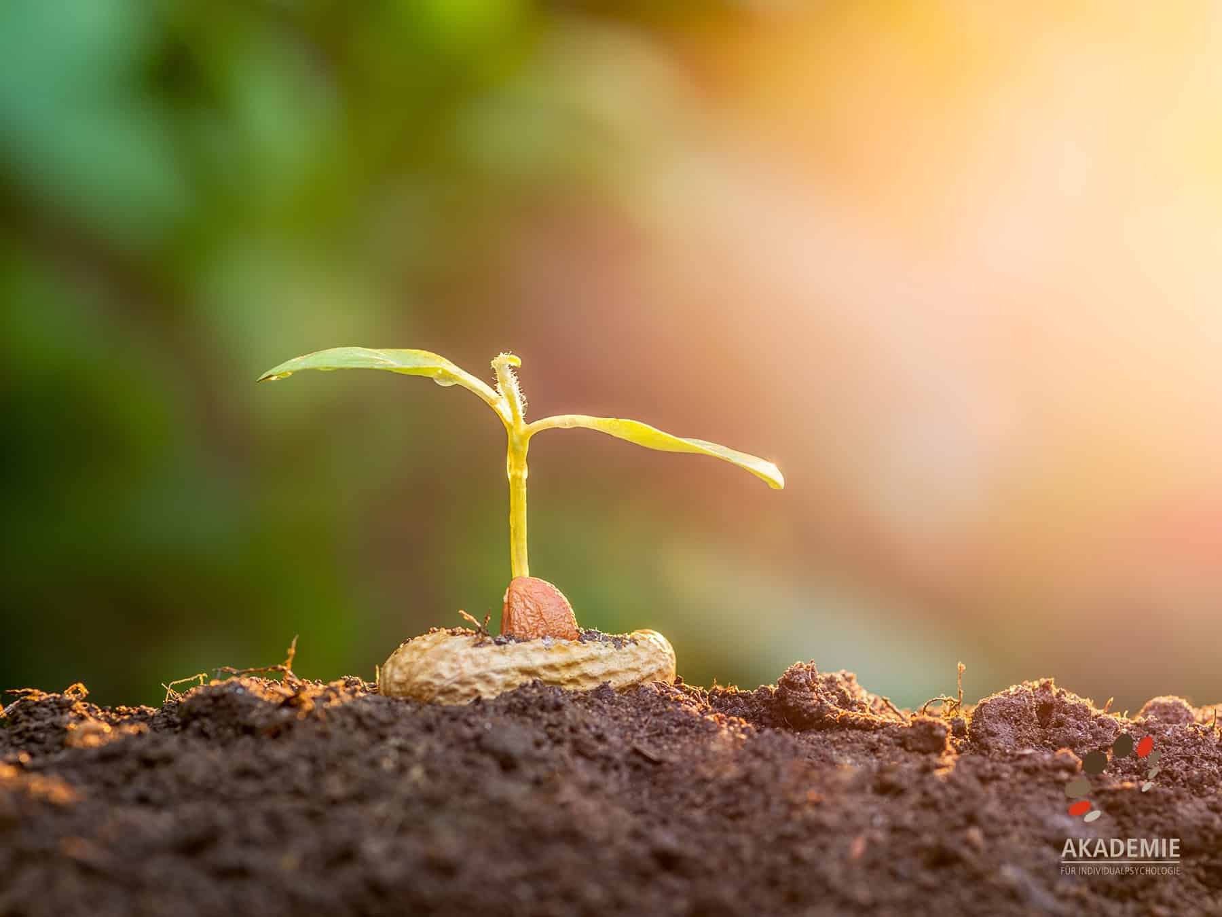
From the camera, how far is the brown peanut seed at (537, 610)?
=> 0.170 m.
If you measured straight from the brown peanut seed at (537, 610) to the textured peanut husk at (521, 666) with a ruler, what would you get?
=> 0.010 m.
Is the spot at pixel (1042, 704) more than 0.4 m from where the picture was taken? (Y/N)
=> N.
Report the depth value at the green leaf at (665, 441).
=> 0.174 m.
